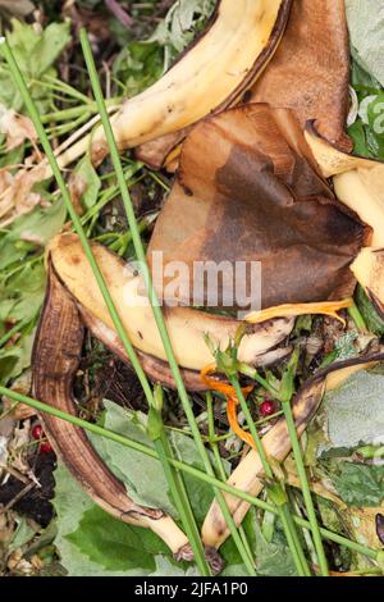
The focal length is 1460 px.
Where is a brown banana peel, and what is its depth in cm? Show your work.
Location: (76, 439)
Opposite edges: (50, 268), (178, 557)
Apparent size = sqrt((178 - 50)^2 + (557 - 268)^2) = 316 px
Actual size ≈ 16.8 cm
Distance from the camera = focal length * actual size / apparent size = 1460 * 16.8 / 316 = 77.6 cm
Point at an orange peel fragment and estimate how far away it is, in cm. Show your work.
Location: (301, 310)
Opposite edges: (245, 318), (352, 305)
Apparent size = sqrt((352 - 245)^2 + (318 - 305)^2) = 108 px
Actual size ≈ 5.5 cm
Distance from the camera = focal length * actual size / apparent size = 1460 * 5.5 / 108 = 74.4 cm
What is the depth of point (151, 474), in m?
0.76
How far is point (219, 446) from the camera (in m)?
0.77
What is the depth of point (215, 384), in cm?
74.7
